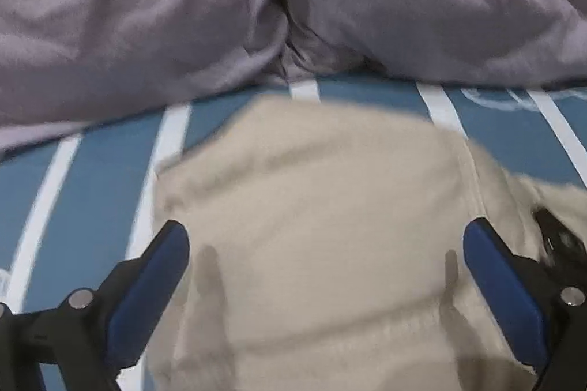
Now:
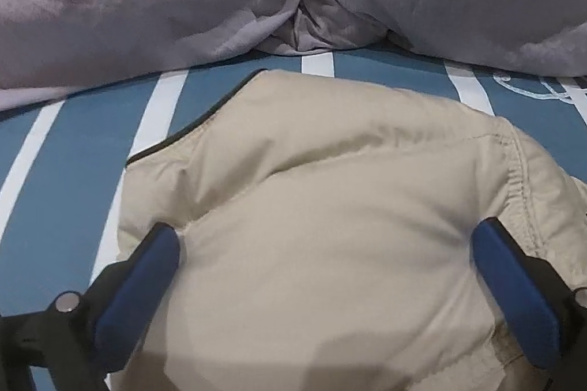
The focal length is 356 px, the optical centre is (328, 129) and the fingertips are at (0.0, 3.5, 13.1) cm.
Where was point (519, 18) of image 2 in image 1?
[480, 38]
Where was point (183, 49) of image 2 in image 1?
[186, 85]
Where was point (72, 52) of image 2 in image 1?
[87, 92]
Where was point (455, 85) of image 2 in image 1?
[426, 102]
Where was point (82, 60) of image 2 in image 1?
[97, 98]
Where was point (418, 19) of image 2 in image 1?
[389, 47]
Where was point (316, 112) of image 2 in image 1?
[305, 134]
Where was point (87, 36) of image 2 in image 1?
[100, 77]
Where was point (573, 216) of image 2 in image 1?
[521, 213]
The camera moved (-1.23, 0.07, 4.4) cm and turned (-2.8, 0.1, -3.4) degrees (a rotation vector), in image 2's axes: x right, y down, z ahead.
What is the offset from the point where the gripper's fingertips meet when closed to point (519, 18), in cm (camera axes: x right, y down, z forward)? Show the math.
Same point in image 1: (480, 38)
Lens distortion: too large to triangulate
Depth: about 25.7 cm
Right of the camera: about 16.0 cm
Down from the camera: about -9.3 cm
From the fingertips = (right, down, depth) - fingertips = (16.0, -9.3, 25.7) - (0.0, 3.5, 13.1) = (16.0, -12.8, 12.6) cm
Would closing now pinch that exact spot? no
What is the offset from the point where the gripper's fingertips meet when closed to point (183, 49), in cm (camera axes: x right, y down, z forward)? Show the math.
Same point in image 1: (186, 85)
Lens distortion: too large to triangulate
Depth: about 28.2 cm
Right of the camera: about -12.4 cm
Down from the camera: about -6.9 cm
From the fingertips = (right, down, depth) - fingertips = (-12.4, -6.9, 28.2) - (0.0, 3.5, 13.1) = (-12.4, -10.4, 15.1) cm
Would closing now pinch that exact spot? no
